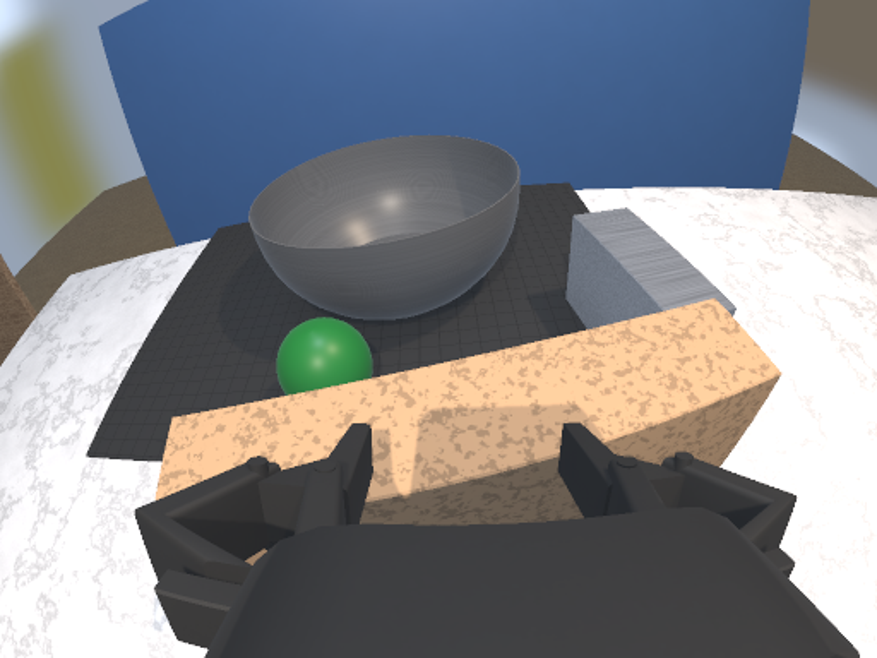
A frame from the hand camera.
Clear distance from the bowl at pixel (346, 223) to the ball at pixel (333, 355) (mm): 16
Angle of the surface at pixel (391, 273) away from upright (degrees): 6
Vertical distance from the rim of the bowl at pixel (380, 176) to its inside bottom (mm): 99
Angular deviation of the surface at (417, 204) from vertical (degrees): 37
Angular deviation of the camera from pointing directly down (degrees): 48
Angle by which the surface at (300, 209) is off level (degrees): 74
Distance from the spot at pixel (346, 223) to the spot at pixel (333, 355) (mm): 245
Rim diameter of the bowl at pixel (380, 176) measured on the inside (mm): 233
